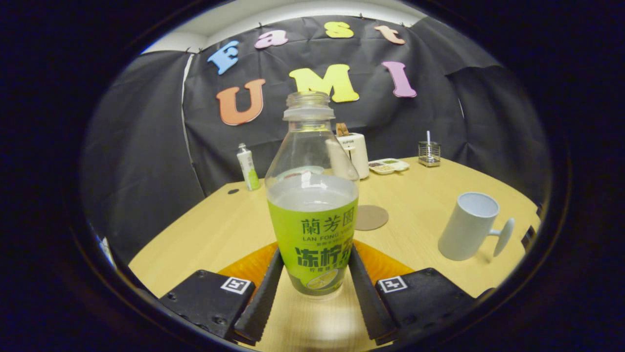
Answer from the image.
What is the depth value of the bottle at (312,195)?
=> Its depth is about 3.4 in.
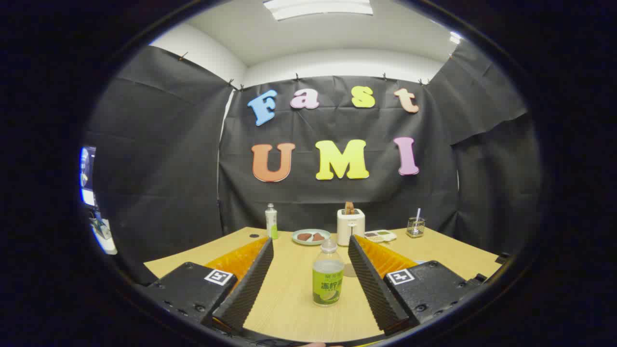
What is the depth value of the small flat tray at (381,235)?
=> Its depth is about 26.7 in.
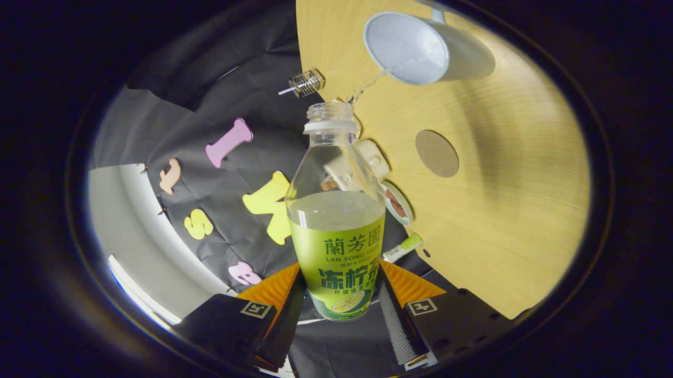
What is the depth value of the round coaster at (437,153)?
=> Its depth is about 11.8 in.
